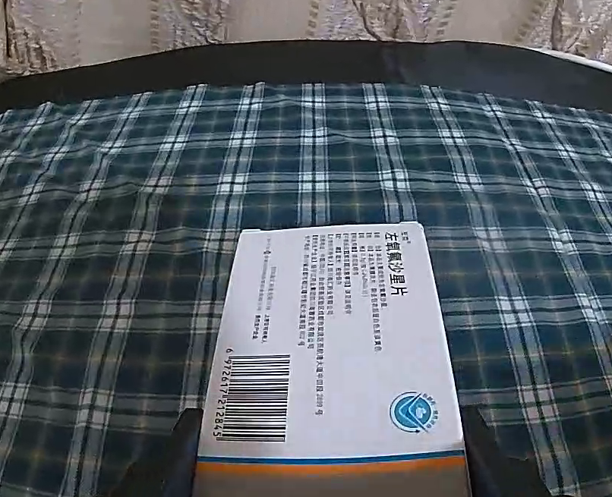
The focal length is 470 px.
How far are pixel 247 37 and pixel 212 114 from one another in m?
0.10

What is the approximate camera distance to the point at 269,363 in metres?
0.12

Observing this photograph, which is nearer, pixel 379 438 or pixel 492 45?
pixel 379 438

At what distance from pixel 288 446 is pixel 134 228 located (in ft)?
0.44

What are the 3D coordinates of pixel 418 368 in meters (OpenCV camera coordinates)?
(0.029, 0.031, 0.116)

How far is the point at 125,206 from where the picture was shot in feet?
0.70

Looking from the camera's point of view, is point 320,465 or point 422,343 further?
point 422,343

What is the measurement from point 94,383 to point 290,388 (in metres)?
0.08

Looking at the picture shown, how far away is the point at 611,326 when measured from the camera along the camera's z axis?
0.16 meters

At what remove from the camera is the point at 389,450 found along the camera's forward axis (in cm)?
9.9

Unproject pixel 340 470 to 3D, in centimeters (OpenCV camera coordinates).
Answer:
(0.7, 5.0, 9.7)

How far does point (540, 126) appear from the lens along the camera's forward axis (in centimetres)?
26.9

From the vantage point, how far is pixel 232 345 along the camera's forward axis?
129 millimetres

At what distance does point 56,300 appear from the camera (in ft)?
0.57

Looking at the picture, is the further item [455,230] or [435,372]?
[455,230]

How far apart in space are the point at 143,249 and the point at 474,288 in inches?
5.43

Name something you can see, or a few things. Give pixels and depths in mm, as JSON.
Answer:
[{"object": "white medicine box", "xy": [335, 346], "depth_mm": 126}]

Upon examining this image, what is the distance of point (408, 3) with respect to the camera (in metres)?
0.32
